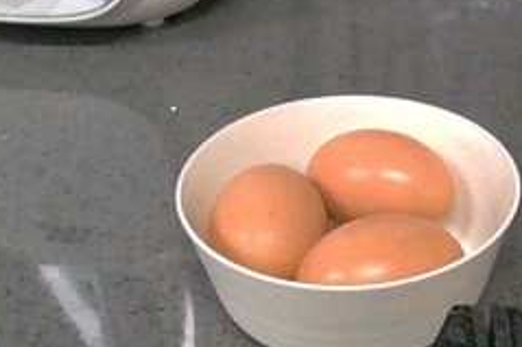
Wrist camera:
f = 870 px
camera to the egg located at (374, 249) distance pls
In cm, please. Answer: approximately 27.5 centimeters
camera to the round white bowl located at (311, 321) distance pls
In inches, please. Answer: approximately 10.6 inches
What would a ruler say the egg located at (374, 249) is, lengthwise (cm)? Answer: approximately 5.1 centimeters
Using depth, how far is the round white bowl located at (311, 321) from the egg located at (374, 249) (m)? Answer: approximately 0.030 meters
